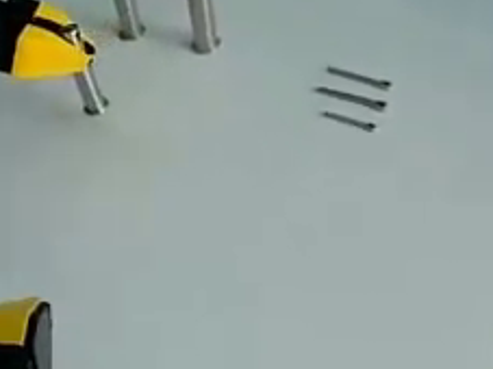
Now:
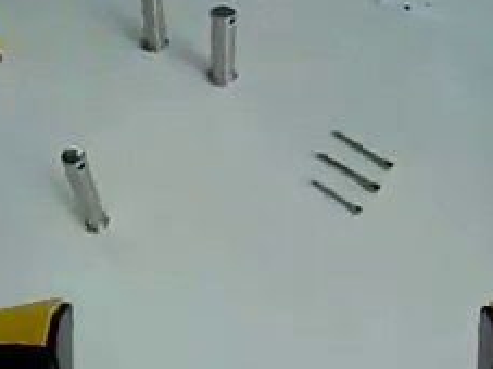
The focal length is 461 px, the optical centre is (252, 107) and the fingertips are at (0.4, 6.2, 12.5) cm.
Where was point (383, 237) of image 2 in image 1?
[396, 152]
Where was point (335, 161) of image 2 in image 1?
[336, 91]
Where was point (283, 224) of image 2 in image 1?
[304, 154]
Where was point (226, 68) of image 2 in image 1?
[209, 35]
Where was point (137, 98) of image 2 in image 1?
[130, 79]
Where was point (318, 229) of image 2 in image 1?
[335, 152]
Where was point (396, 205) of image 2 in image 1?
[402, 120]
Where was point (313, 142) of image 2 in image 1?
[310, 79]
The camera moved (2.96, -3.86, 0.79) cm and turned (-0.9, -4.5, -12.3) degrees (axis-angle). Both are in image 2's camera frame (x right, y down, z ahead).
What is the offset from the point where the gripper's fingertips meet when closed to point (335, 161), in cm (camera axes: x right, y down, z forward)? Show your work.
Match in image 1: (336, 91)
Lens distortion: small
With the camera's turn undone = (336, 91) rotated by (0.9, 4.5, 12.3) degrees = (376, 106)
Parallax in y = 106 - 161 = -55 px
Pixels from centre = 106 - 107 = -1 px
Depth = (focal length * move down - pixels from centre * move ahead) / parallax = (461 * (-3.86) - (-1) * 0.79) / (-55) = (-1779.46 - (-0.79)) / (-55) = -1778.67 / (-55) = 32.3 cm
Right of the camera = (x - centre x) * depth / focal length = (335 - 252) * 32.3 / 461 = 5.8 cm
Down from the camera = (y - centre y) * depth / focal length = (161 - 107) * 32.3 / 461 = 3.8 cm
From the fingertips = (right, down, depth) - fingertips = (5.8, 3.8, 32.3) - (0.4, 6.2, 12.5) = (5.4, -2.4, 19.8) cm
Is that point where the fingertips would close? no
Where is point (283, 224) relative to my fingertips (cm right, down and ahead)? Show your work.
Match in image 1: (304, 154)
Lens distortion: small
With the camera's turn undone = (304, 154) rotated by (0.9, 4.5, 12.3) degrees = (330, 161)
Parallax in y = 161 - 224 = -63 px
Pixels from centre = 161 - 107 = 54 px
Depth = (focal length * move down - pixels from centre * move ahead) / parallax = (461 * (-3.86) - 54 * 0.79) / (-63) = (-1779.46 - 42.66) / (-63) = -1822.12 / (-63) = 28.9 cm
Right of the camera ≈ 2.0 cm
Down from the camera ≈ 7.5 cm
From the fingertips = (right, down, depth) - fingertips = (2.0, 7.5, 28.9) - (0.4, 6.2, 12.5) = (1.6, 1.3, 16.4) cm
Is that point where the fingertips would close? no
